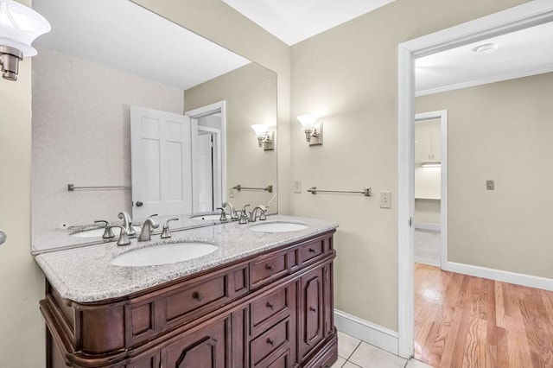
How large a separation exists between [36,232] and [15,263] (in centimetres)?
13

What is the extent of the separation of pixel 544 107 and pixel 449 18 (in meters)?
2.17

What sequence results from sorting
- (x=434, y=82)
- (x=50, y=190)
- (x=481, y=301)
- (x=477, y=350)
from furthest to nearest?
(x=434, y=82) > (x=481, y=301) > (x=477, y=350) > (x=50, y=190)

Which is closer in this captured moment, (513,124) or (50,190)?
(50,190)

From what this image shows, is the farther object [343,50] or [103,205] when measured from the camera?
[343,50]

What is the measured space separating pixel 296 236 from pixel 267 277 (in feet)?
0.93

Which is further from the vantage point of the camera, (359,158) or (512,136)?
(512,136)

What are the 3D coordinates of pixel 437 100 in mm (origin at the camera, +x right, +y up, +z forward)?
(2105, 1089, 3461)

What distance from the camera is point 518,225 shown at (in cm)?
295

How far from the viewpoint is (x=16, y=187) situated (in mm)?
1034

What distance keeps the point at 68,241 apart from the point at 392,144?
6.25 ft

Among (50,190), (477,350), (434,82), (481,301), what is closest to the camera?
(50,190)

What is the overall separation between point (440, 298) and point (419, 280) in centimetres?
45

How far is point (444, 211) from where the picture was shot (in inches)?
132

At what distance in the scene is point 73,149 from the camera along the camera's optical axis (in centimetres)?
120

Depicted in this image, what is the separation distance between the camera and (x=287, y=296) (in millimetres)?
1401

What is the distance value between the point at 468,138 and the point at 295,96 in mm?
2350

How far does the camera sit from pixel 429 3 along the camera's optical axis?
5.47 ft

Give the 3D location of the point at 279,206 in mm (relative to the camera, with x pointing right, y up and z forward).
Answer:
(26, -193, 2320)

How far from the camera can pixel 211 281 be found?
1.02 m

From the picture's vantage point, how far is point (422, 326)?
211 cm

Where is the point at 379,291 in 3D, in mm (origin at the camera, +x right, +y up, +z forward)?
(740, -771, 1898)

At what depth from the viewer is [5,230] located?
101cm
